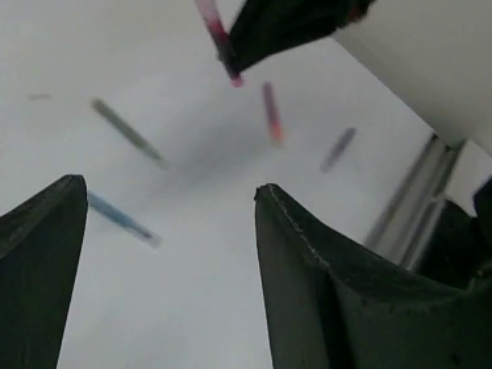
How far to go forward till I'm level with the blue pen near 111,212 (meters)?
0.190
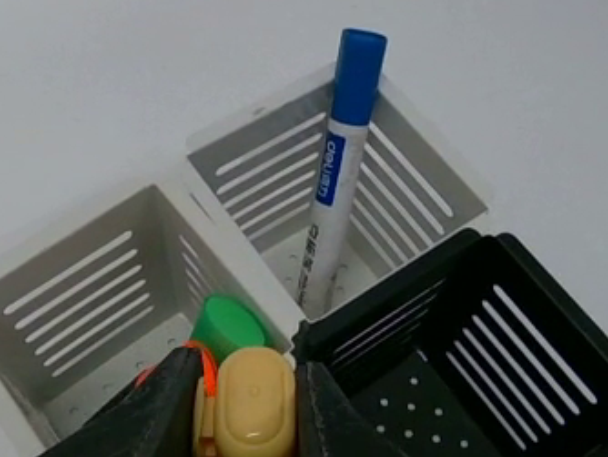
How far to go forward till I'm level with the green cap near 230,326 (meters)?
0.052
